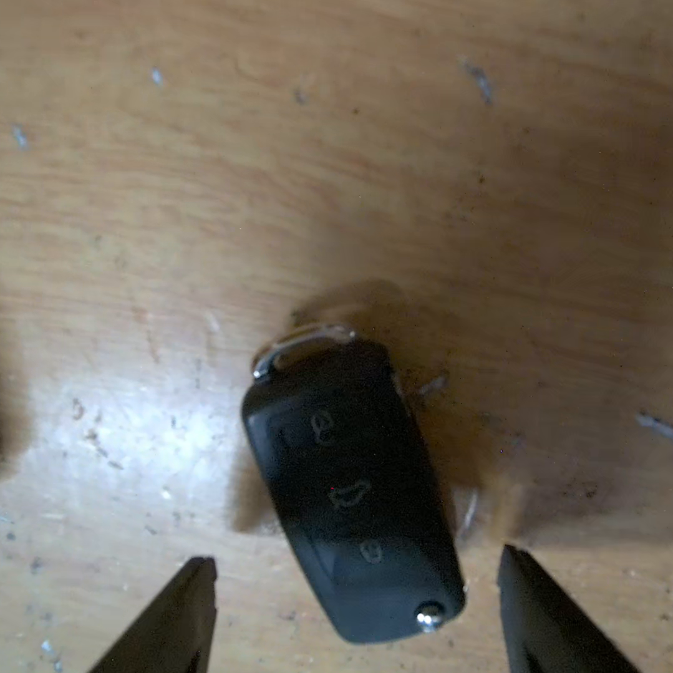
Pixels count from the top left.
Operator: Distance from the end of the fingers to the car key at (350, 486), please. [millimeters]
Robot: 27 millimeters from the fingertips.
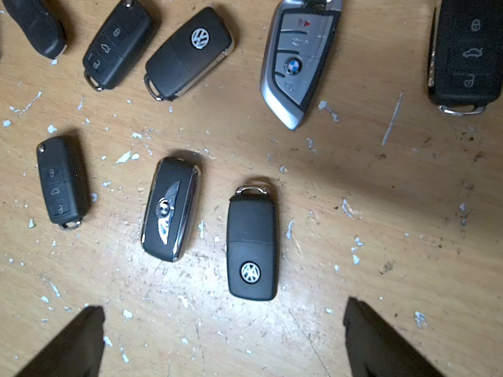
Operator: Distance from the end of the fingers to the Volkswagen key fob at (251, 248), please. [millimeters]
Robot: 88 millimeters from the fingertips.
